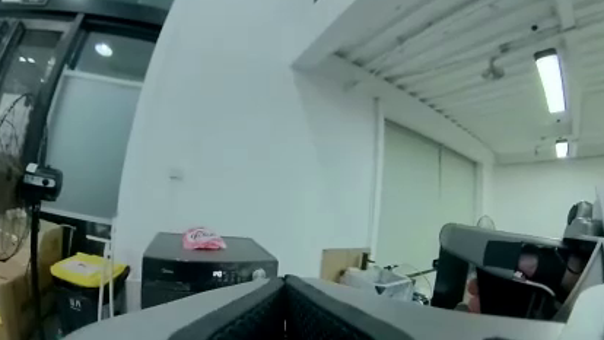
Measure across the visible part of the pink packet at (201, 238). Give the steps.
Actual size ≈ 19.6 cm
Opposite edges: (183, 238), (221, 238)
Apparent size = 221 - 183 = 38 px
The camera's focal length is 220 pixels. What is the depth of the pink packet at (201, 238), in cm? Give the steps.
Depth = focal length × actual size / apparent size = 220 × 19.6 / 38 = 113.5 cm
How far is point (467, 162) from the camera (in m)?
3.927
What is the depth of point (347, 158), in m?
2.173
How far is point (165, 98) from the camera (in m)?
1.491
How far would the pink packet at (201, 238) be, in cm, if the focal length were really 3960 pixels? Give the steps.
Depth = focal length × actual size / apparent size = 3960 × 19.6 / 38 = 2042.5 cm
